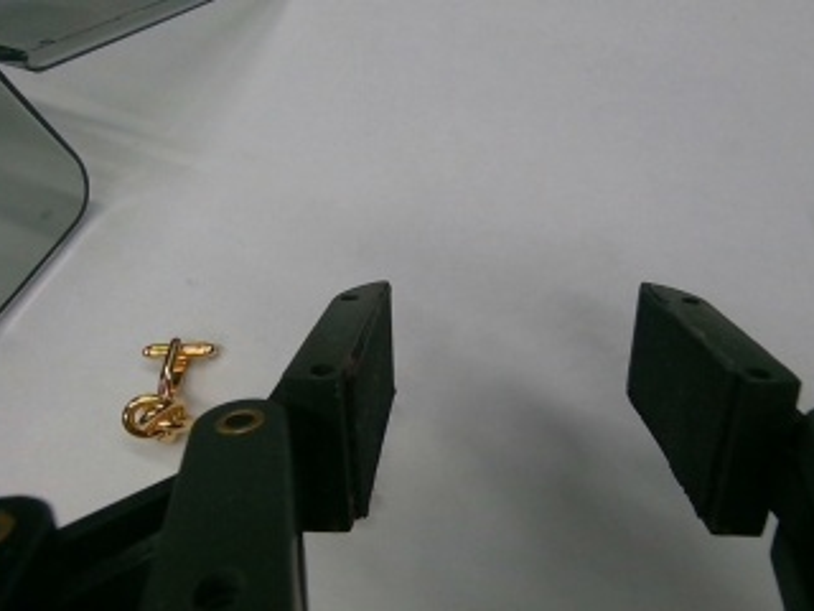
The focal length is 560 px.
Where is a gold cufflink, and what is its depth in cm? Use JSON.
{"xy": [156, 418], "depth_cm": 12.2}
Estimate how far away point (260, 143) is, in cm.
17.4
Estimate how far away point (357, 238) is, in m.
0.154
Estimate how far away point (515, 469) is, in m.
0.121
